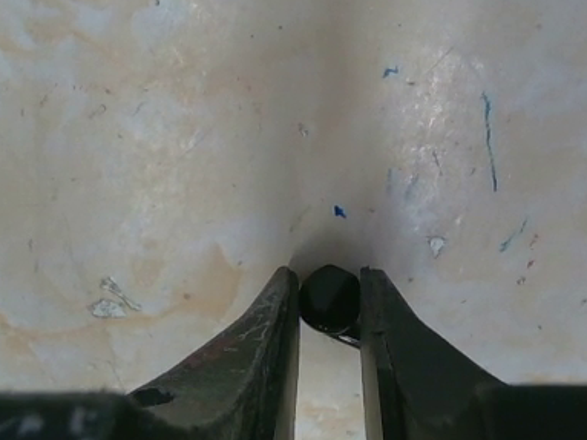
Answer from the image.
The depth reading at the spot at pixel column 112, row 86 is 133 millimetres.
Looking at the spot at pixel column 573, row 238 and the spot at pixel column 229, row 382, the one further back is the spot at pixel column 573, row 238.
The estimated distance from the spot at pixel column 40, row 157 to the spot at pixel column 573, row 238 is 129 millimetres.
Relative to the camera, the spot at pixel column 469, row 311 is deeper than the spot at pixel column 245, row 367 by 69 millimetres.
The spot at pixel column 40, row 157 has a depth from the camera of 140 millimetres.
